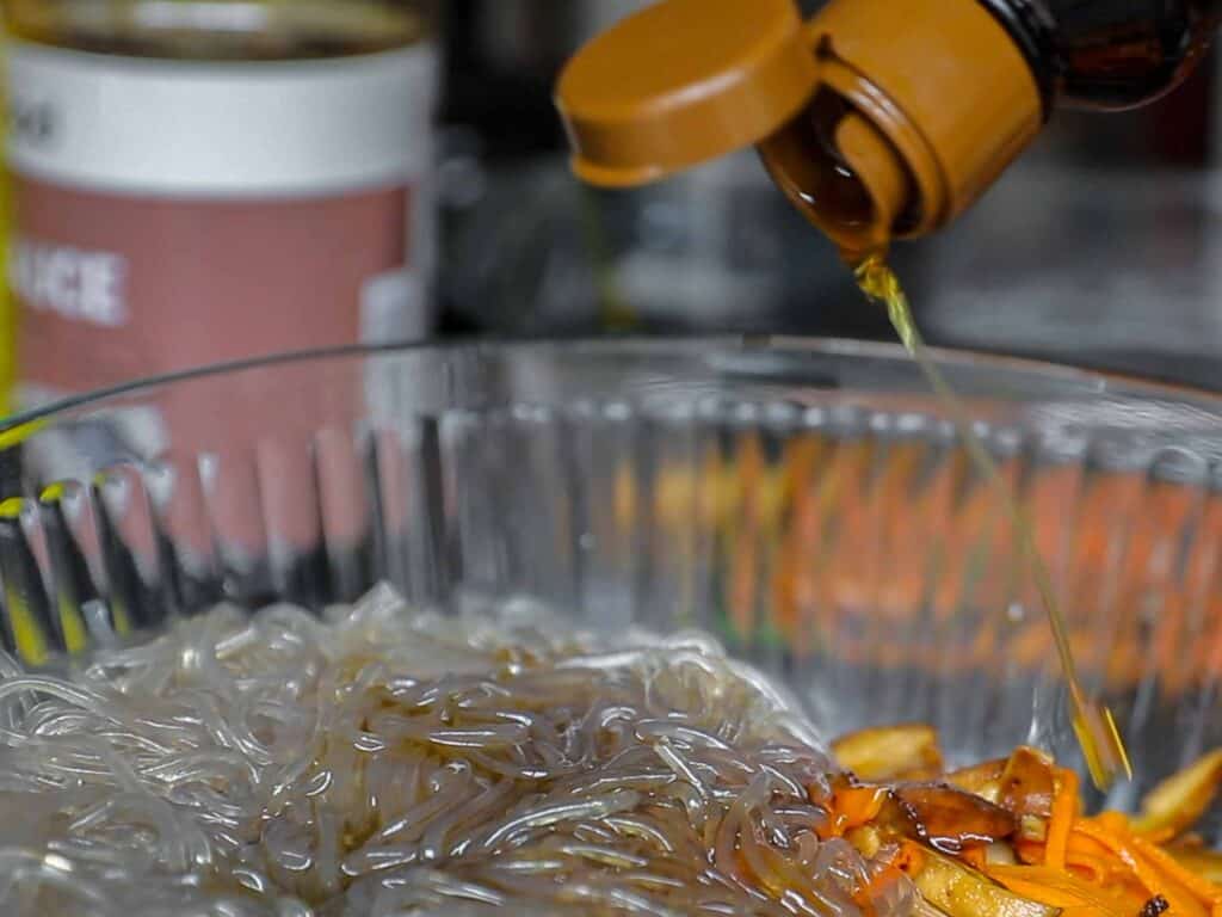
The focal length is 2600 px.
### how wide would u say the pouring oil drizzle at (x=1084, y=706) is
0.1 inches

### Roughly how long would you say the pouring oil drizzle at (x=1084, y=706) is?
3.3 inches

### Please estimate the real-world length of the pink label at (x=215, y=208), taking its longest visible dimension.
3.1 inches

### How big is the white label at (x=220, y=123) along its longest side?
3.1 inches

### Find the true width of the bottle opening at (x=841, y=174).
0.8 inches

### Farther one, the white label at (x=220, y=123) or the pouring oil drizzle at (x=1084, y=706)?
The white label

